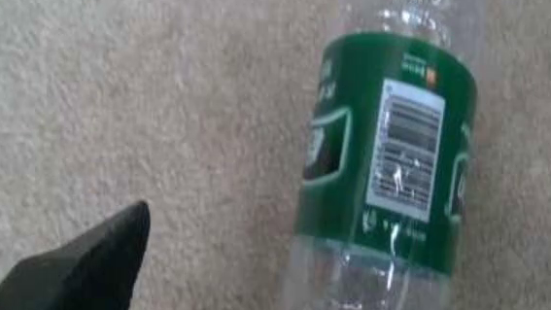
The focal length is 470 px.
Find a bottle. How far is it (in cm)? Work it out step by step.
Pixel: (381, 196)
Endpoints: (296, 221), (454, 244)
Apparent size = sqrt((454 - 296)**2 + (244 - 221)**2) = 160 px
Actual size ~ 5.3 cm
Distance = focal length * actual size / apparent size = 470 * 5.3 / 160 = 15.6 cm
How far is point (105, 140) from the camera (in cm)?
20.3
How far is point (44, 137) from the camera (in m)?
0.201
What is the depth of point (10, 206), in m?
0.196
